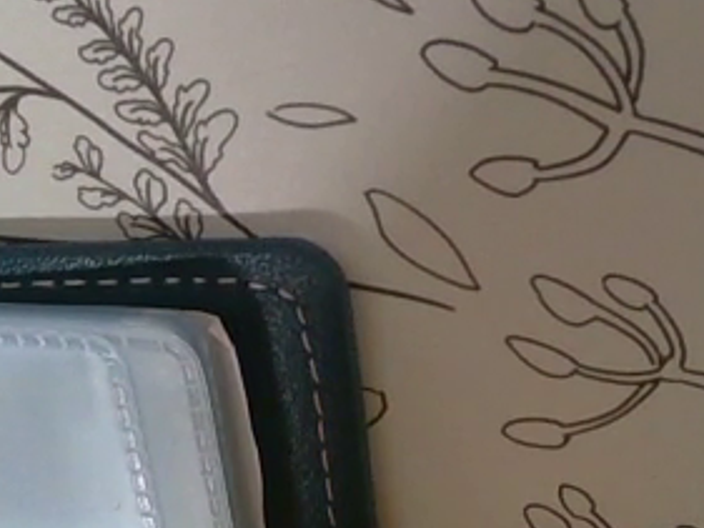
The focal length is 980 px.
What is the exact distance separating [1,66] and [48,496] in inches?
1.59

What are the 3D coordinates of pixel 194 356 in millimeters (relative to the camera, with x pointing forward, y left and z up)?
(84, 13, -8)

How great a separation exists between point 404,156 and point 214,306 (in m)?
0.02

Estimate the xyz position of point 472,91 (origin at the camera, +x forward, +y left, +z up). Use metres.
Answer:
(0.073, -0.009, 0.013)

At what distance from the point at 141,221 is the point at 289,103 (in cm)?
1.7

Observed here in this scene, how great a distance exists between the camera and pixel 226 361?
3.36 inches

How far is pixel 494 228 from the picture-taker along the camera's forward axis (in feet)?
0.25

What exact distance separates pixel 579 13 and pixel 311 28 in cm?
2.0

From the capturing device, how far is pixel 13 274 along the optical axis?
0.09m

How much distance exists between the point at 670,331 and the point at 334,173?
0.03 metres

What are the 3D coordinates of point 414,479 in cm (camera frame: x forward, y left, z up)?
(8.8, -0.6, -1.9)

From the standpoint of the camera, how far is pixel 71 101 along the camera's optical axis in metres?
0.08

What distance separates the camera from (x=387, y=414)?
86 mm

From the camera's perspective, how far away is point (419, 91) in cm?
7.4

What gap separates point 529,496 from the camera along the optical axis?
8.6 centimetres

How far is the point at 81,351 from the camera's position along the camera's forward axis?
86mm

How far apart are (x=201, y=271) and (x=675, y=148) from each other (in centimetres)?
3.9

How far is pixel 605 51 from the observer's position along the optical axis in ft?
0.23
